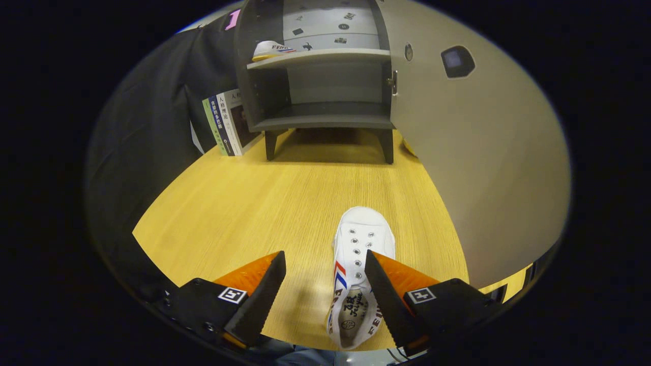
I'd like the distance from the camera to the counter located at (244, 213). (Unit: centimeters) 27.3cm
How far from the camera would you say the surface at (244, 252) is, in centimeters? 21.5cm
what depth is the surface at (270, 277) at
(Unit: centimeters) 9.9cm
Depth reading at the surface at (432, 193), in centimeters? 27.8cm
